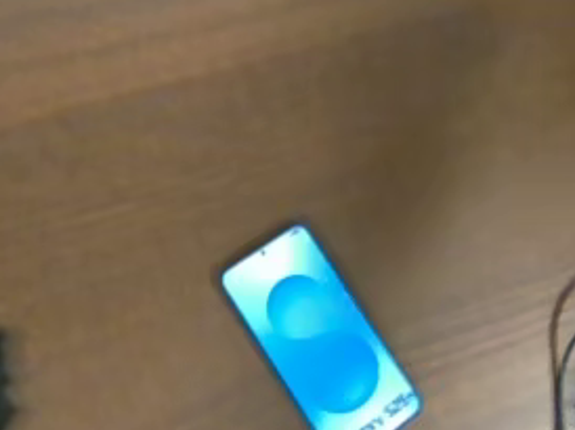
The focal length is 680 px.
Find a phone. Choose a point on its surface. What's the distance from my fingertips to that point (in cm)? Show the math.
Where the fingertips would meet: pixel (305, 378), depth: about 9.5 cm
Phone: pixel (349, 387), depth: about 47.4 cm
Forward = object depth - fingertip depth = 47.4 - 9.5 = 37.9 cm
Right of the fingertips: about 2.7 cm
Down from the fingertips: about 14.0 cm
Distance = sqrt(forward^2 + right^2 + down^2) = sqrt(37.9^2 + 2.7^2 + 14.0^2) = 40.5 cm
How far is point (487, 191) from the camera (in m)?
0.55
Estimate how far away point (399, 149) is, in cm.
54.3
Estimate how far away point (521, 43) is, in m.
0.60
